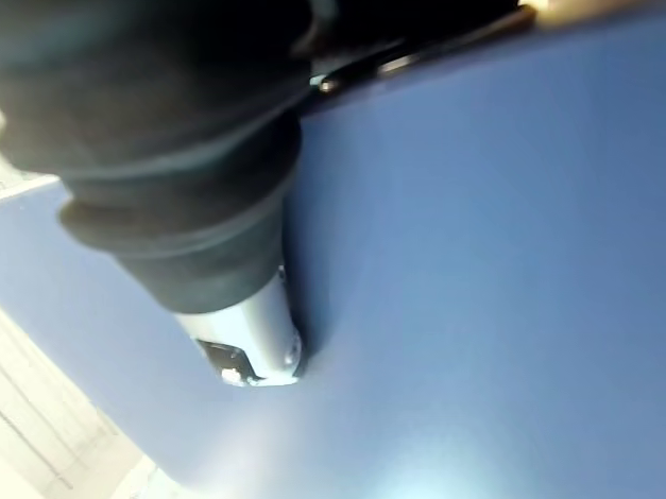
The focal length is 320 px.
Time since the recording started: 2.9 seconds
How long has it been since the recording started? 2.9 seconds
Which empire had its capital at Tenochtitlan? The Aztec Empire
Could you estimate how far the spot at (473, 259) is from the camera? Tell me briefly. Looks like 7.4 cm.
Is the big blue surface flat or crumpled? Flat
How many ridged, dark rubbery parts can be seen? There is one ridged, dark rubbery part.
Tell me the distance between the camera and the spot at (85, 288). Tell me briefly. Maybe 13.5 cm.
Give the depth of the spot at (483, 432) relative to the camera. Tell me briefly. Close to 9.9 cm.
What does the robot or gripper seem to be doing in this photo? Handling a flat blue sheet or panel
